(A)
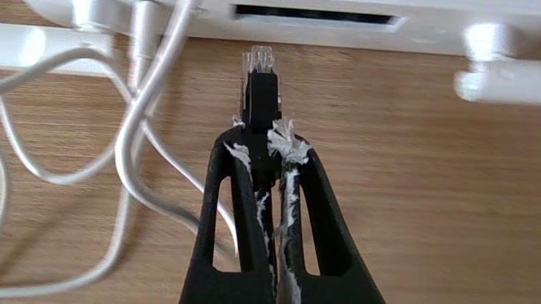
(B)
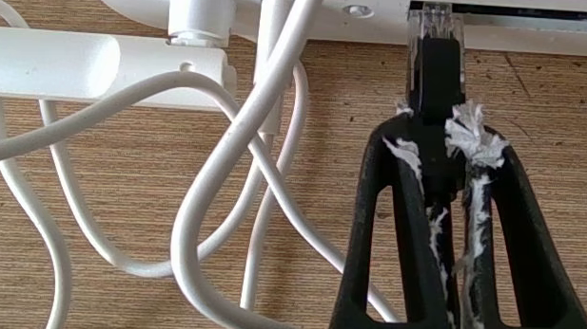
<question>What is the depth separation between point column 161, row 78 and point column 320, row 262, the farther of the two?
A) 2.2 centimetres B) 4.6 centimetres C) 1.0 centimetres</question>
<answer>A)</answer>
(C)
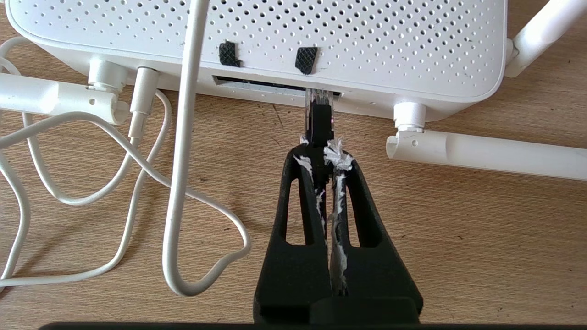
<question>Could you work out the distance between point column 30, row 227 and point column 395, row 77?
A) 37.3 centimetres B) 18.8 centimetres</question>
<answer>B)</answer>
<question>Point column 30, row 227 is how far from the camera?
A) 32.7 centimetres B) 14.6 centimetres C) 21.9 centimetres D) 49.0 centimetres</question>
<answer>B)</answer>
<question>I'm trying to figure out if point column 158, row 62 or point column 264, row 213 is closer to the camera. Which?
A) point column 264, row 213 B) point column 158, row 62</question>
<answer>B)</answer>
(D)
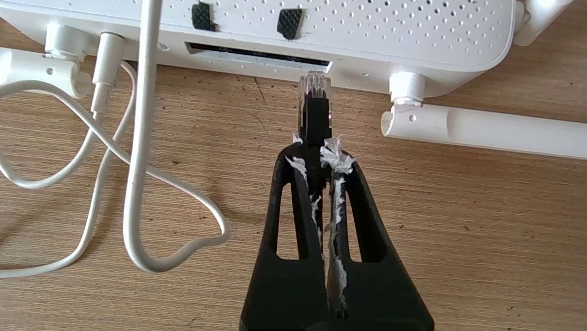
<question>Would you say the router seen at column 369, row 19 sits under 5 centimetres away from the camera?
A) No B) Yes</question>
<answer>A)</answer>
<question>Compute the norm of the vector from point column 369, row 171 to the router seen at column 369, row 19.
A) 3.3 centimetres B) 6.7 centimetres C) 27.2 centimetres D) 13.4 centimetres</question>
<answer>B)</answer>
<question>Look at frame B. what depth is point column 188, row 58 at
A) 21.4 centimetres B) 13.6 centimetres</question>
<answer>B)</answer>
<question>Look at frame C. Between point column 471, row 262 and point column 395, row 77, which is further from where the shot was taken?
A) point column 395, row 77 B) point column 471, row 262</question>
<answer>B)</answer>
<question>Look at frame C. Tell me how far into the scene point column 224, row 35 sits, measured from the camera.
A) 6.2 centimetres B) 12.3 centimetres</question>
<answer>B)</answer>
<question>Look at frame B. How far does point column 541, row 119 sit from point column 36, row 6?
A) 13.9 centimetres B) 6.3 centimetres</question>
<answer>A)</answer>
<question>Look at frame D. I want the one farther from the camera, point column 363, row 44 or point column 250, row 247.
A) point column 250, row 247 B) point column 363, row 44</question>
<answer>A)</answer>
